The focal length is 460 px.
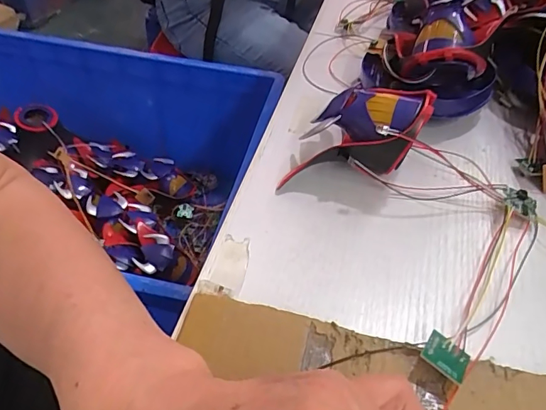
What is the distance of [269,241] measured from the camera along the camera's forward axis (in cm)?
29.2

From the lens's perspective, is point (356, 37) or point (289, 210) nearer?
point (289, 210)

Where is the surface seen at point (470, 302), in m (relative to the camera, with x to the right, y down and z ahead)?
(0.115, 0.056, 0.268)

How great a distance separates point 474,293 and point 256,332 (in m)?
0.131

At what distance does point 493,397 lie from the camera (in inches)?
8.81

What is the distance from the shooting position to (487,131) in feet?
1.302

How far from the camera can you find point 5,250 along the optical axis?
237 millimetres

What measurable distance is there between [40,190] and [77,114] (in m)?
0.611

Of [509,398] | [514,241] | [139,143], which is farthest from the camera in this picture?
[139,143]

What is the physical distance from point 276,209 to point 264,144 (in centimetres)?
7.2

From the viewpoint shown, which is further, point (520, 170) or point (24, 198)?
point (520, 170)

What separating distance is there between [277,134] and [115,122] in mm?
554

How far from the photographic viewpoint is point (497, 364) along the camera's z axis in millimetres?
236

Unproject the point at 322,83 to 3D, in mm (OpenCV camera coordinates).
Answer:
(45, -111, 423)

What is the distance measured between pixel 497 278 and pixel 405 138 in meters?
0.102

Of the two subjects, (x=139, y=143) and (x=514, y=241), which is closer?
(x=514, y=241)

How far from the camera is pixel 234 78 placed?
717 mm

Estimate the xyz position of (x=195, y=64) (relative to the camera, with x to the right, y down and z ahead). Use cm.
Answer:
(-12.0, -21.8, 72.1)

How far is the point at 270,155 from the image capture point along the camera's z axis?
0.356 m

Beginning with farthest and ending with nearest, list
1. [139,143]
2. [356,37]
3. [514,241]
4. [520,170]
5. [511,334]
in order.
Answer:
[139,143], [356,37], [520,170], [514,241], [511,334]

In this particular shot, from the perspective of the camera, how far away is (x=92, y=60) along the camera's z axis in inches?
29.67

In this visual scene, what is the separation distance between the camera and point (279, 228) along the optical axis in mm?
302

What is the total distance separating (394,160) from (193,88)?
1.679ft
